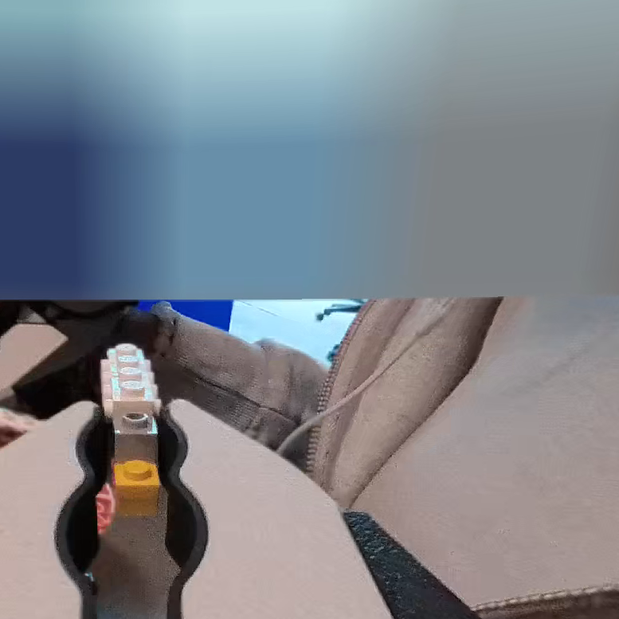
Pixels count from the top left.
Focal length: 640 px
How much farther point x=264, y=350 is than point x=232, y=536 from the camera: 32.6 centimetres.
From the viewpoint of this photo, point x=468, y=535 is 21.6 centimetres away.
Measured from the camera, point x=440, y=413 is 27.8 centimetres away.
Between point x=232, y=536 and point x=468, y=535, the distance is 14.9 centimetres.
